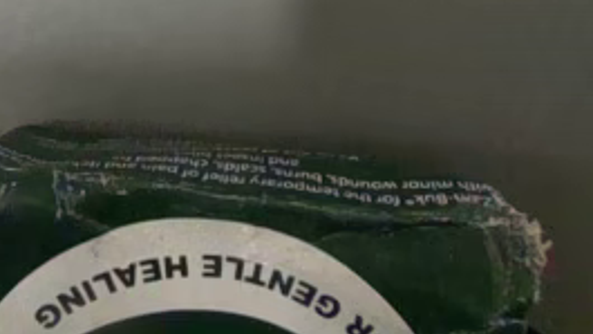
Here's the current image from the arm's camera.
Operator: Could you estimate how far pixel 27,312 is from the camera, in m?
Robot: 0.070 meters.
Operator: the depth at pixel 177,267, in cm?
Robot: 7.1 centimeters.
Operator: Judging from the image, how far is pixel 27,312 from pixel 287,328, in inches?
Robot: 1.0 inches.
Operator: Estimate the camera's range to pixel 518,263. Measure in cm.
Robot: 7.8 centimeters.
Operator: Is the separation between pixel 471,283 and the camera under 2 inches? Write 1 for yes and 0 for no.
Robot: 0
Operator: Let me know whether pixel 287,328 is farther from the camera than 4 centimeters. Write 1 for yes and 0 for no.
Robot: 1
